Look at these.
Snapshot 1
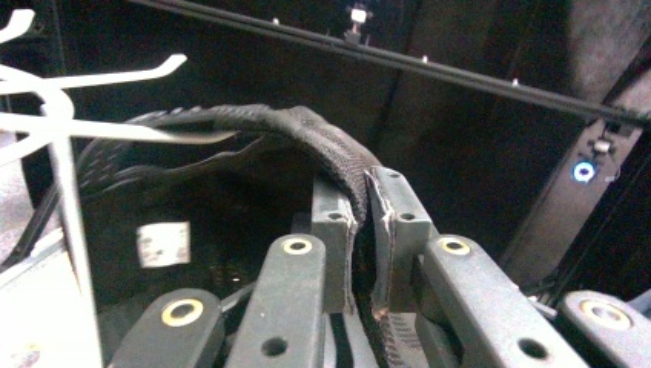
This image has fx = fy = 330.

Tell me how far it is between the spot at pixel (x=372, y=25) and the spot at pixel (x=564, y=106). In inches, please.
roughly 27.3 inches

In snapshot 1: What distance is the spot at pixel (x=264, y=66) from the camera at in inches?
Its depth is about 49.2 inches.

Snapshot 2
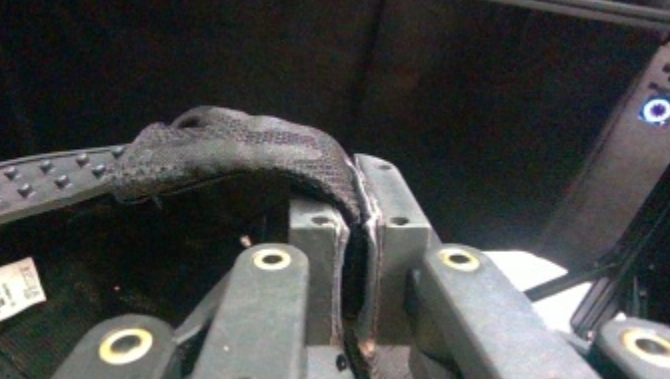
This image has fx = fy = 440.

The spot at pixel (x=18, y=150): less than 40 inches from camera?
Nope.

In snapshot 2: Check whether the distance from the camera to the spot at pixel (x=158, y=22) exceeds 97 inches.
Nope.

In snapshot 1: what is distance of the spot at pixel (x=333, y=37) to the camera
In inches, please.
45.2 inches or so.

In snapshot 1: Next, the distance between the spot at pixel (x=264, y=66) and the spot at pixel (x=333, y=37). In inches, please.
It comes to 11.2 inches.

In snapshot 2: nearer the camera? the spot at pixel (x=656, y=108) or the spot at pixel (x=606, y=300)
The spot at pixel (x=656, y=108) is closest.

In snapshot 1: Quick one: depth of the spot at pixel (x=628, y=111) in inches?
Somewhere near 42.7 inches.

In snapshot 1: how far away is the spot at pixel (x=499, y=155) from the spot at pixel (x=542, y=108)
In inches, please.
It comes to 8.6 inches.

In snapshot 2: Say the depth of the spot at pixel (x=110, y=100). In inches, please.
Its depth is about 50.6 inches.

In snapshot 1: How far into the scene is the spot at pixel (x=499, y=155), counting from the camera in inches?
That's 50.9 inches.

